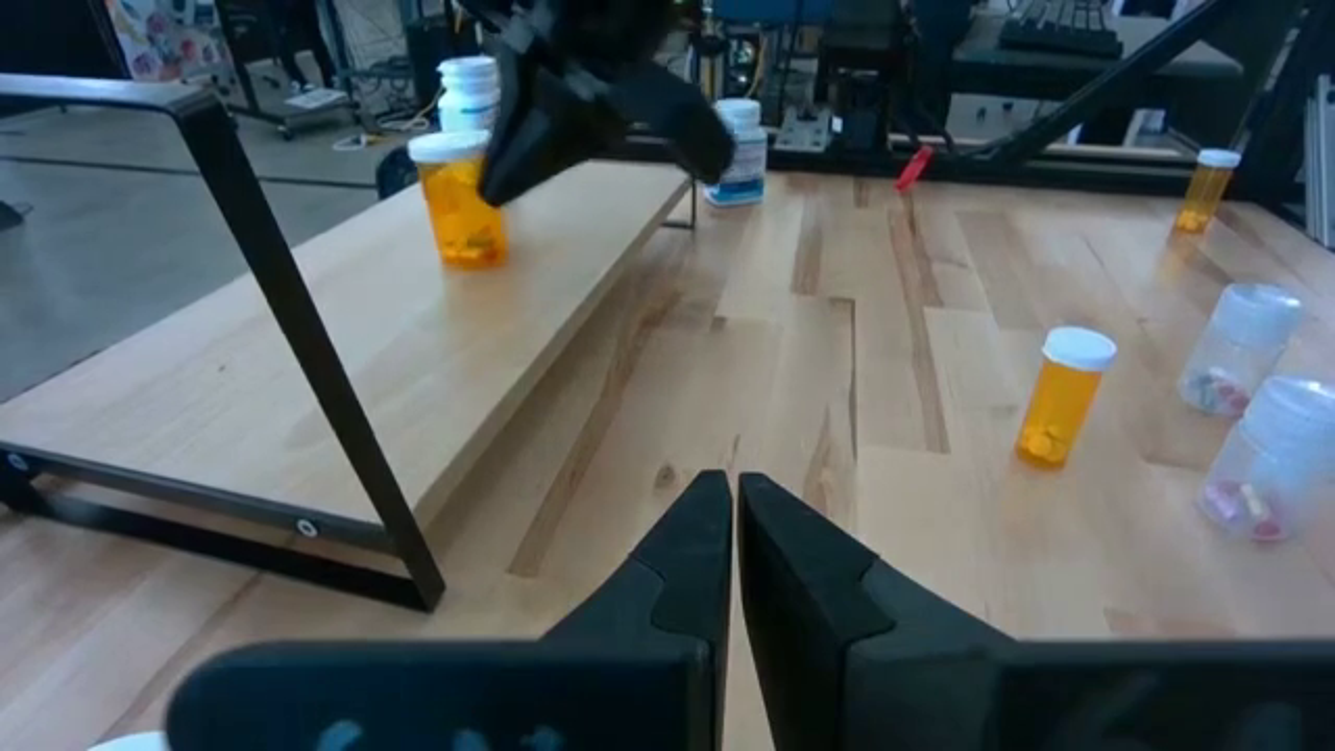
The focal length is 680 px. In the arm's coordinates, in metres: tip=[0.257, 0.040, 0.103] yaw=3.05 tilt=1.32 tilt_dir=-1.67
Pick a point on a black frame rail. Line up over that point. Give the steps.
Black frame rail: pixel (188, 103)
Where the gripper would land: below the image
Gap right in the image ≈ -0.112 m
Gap up in the image ≈ 0.068 m
Image right, in the arm's axes = (cos(yaw), sin(yaw)) = (cos(3.05), sin(3.05)) = (-0.996, 0.091)
Image up, in the arm's axes = (-sin(yaw), cos(yaw)) = (-0.091, -0.996)
Move = gap right × image right + gap up × image up = -0.112 × (-0.996, 0.091) + 0.068 × (-0.091, -0.996) = (0.105, -0.078) m
Target = tip + move = (0.257, 0.040) + (0.105, -0.078) = (0.362, -0.038) m
Length of the move = √(0.105² + (-0.078)²) = 0.131 m
Lined up before moving (within 0.02 m)? 0.131 ≥ 0.02, so no
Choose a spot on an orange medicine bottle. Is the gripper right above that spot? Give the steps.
Orange medicine bottle: pixel (1077, 347)
Where the gripper would land: below the image
Gap right in the image ≈ 0.186 m
Gap up in the image ≈ 0.198 m
Image right, in the arm's axes = (cos(yaw), sin(yaw)) = (cos(3.05), sin(3.05)) = (-0.996, 0.091)
Image up, in the arm's axes = (-sin(yaw), cos(yaw)) = (-0.091, -0.996)
Move = gap right × image right + gap up × image up = 0.186 × (-0.996, 0.091) + 0.198 × (-0.091, -0.996) = (-0.203, -0.180) m
Target = tip + move = (0.257, 0.040) + (-0.203, -0.180) = (0.054, -0.140) m
Length of the move = √((-0.203)² + (-0.180)²) = 0.271 m
Lined up (within 0.02 m)? 0.271 ≥ 0.02, so no
